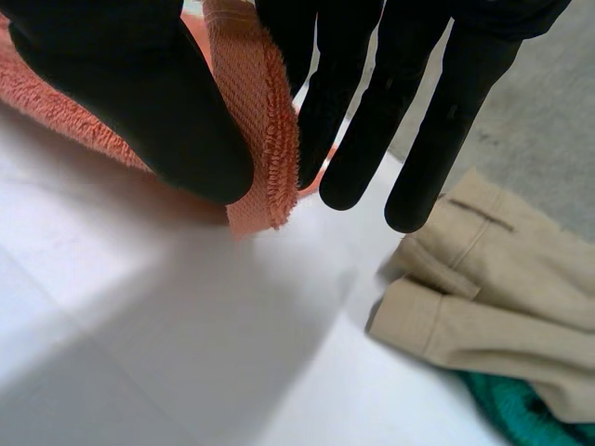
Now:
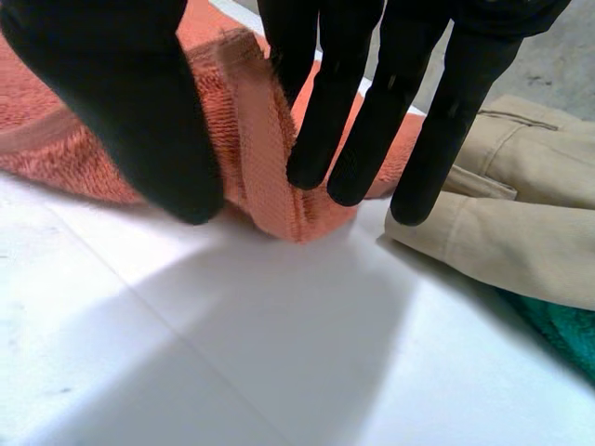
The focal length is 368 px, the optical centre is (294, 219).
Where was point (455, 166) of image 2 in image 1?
[430, 257]
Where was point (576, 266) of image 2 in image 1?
[523, 368]
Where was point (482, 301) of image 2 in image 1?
[441, 378]
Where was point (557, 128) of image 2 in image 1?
[512, 229]
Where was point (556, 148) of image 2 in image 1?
[513, 254]
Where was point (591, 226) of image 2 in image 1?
[537, 336]
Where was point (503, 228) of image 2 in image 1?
[469, 328]
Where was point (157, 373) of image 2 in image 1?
out of view
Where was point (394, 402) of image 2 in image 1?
out of view
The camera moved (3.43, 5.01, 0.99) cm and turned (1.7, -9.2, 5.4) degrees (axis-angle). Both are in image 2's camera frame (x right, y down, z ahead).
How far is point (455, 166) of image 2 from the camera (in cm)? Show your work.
Same point in image 1: (430, 257)
Lens distortion: small
Without the rotation = (430, 257) rotated by (-1.7, 9.2, -5.4) degrees = (506, 255)
Parallax in y = 255 - 166 = 89 px
Pixels from centre = 255 - 219 = 36 px
Depth = (focal length * move down - pixels from centre * move ahead) / parallax = (368 * 5.01 - 36 * 0.99) / 89 = (1843.68 - 35.64) / 89 = 1808.04 / 89 = 20.3 cm
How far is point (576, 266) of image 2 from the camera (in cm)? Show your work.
Same point in image 1: (523, 368)
Lens distortion: small
Without the rotation = (523, 368) rotated by (-1.7, 9.2, -5.4) degrees = (635, 373)
Parallax in y = 373 - 266 = 107 px
Pixels from centre = 373 - 219 = 154 px
Depth = (focal length * move down - pixels from centre * move ahead) / parallax = (368 * 5.01 - 154 * 0.99) / 107 = (1843.68 - 152.46) / 107 = 1691.22 / 107 = 15.8 cm
